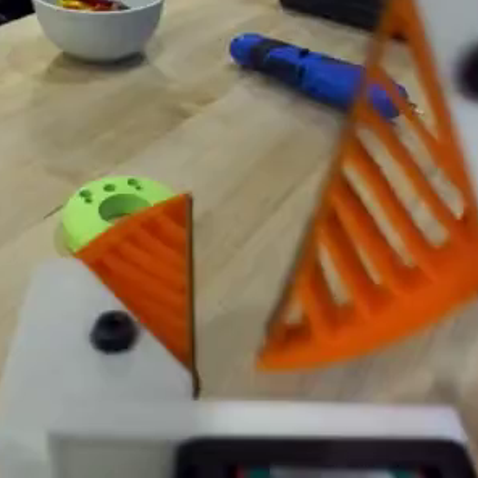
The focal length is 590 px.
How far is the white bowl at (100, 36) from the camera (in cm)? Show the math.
True size ≈ 13.2 cm
Edges: (36, 14), (160, 14)
Size in pixels = 160 - 36 = 124 px
Distance from the camera = focal length · true size / size in pixels = 590 · 13.2 / 124 = 62.8 cm
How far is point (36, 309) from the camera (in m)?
0.111
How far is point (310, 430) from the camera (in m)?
0.089
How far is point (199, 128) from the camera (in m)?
0.564
